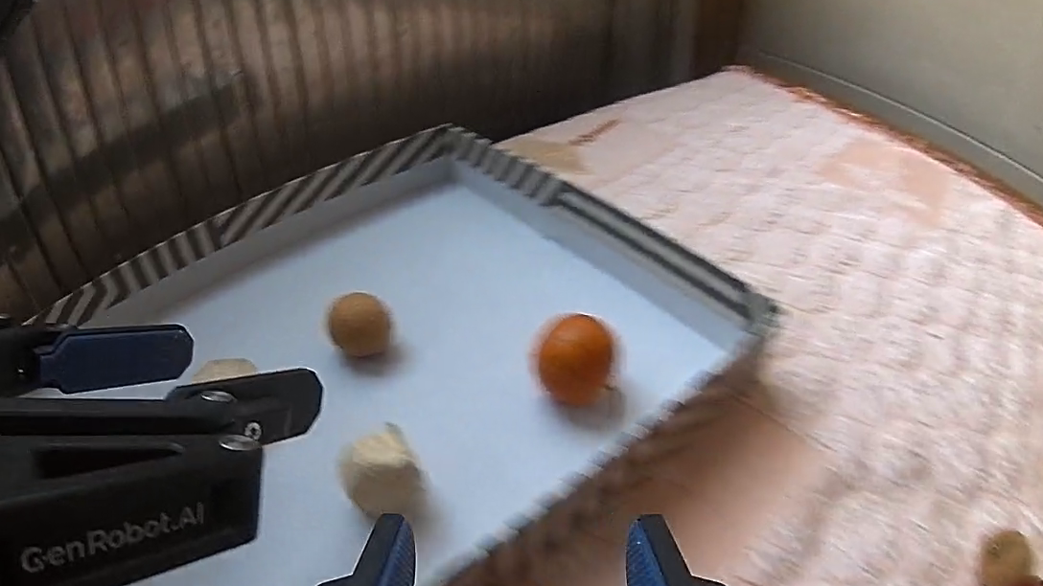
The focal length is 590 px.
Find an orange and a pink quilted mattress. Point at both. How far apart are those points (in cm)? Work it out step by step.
Orange: pixel (578, 348), depth ≈ 20.3 cm
Pink quilted mattress: pixel (956, 365), depth ≈ 23.8 cm
Difference across the image ≈ 20.4 cm
Depth difference = 23.8 − 20.3 = 3.5 cm
Distance = √(difference across the image² + depth difference²) = √(20.4² + 3.5²) = 20.7 cm
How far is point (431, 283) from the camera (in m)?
0.275
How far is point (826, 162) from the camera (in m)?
0.387
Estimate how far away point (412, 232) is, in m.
0.306
